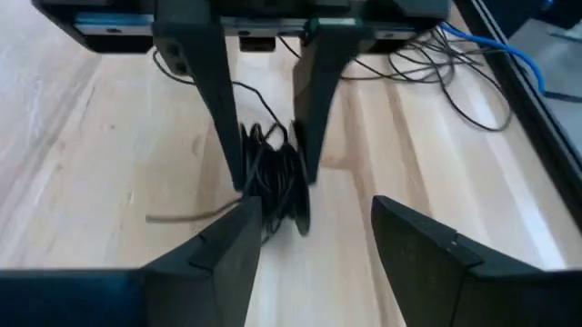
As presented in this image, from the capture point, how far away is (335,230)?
20.2cm

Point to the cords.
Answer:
(274, 173)

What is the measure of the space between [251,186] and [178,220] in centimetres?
6.7

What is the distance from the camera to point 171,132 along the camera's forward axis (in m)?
0.21

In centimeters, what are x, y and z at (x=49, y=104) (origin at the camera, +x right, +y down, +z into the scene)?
(-16.9, -4.0, 20.5)

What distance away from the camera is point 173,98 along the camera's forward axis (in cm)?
23.1

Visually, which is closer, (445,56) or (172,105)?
(172,105)

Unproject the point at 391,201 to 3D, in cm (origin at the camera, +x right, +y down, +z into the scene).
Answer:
(3.4, 1.3, 9.9)

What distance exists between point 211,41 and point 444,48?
0.33m

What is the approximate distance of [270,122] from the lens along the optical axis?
240 millimetres

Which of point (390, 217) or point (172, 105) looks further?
point (172, 105)

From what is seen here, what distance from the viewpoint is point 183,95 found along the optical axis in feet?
0.77

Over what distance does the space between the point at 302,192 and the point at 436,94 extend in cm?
22.9

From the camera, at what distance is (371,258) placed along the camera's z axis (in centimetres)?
19.7

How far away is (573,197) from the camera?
0.853 feet

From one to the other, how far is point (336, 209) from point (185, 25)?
15.0cm

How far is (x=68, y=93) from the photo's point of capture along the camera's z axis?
21.3cm

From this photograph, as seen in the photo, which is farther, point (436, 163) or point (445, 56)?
point (445, 56)
